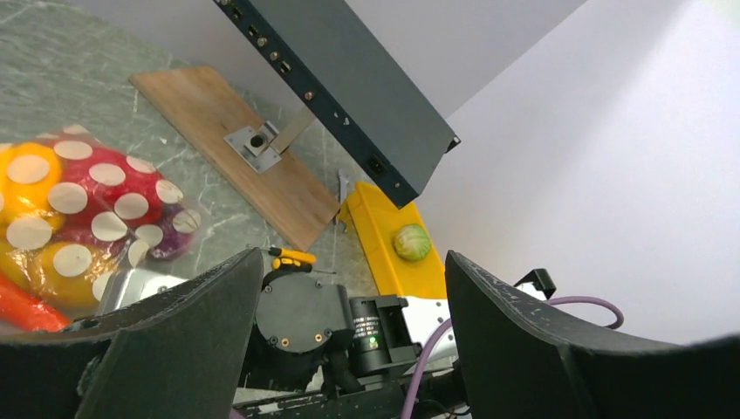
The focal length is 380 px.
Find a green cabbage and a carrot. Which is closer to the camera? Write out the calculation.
Green cabbage: pixel (412, 242), depth ~ 95.1 cm
Carrot: pixel (26, 312), depth ~ 32.9 cm
Depths: 32.9 < 95.1
Closer to the camera: carrot
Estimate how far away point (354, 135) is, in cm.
51.7
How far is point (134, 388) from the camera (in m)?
0.068
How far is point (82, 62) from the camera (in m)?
0.612
